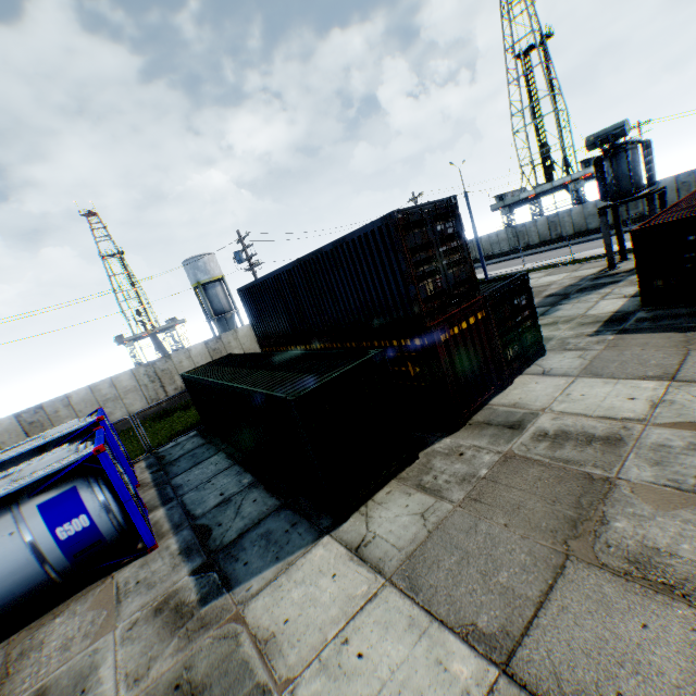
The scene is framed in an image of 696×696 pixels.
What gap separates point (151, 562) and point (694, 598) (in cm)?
1013

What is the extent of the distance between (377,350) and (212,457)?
8977mm

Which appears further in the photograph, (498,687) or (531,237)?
(531,237)

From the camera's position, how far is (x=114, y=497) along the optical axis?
8.51 metres

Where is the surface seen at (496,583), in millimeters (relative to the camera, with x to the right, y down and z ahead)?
(2204, 3496, 5168)

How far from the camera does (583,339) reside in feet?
40.7

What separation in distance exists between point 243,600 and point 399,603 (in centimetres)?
302

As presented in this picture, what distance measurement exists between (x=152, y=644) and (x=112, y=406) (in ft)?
65.8

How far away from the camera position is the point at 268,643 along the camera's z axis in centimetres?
547

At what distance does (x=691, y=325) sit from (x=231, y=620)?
14516 mm

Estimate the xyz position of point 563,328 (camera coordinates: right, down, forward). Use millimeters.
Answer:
(8699, -767, 14023)

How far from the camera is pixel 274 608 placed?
6043mm

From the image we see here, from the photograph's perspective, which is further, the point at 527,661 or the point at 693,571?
the point at 693,571

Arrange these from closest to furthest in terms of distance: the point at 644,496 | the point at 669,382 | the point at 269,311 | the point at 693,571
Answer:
the point at 693,571 → the point at 644,496 → the point at 669,382 → the point at 269,311

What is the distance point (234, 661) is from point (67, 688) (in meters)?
3.17

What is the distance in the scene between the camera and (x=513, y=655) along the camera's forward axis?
4262 millimetres

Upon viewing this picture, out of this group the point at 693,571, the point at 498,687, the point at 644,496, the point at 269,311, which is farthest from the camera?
the point at 269,311

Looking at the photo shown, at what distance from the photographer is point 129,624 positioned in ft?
22.3

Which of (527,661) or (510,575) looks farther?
(510,575)

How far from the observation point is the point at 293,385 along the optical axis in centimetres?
826

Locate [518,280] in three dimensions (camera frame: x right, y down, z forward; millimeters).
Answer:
(5613, -2242, 11477)

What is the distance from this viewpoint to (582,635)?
4.22 meters

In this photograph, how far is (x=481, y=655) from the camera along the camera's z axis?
4.38 m
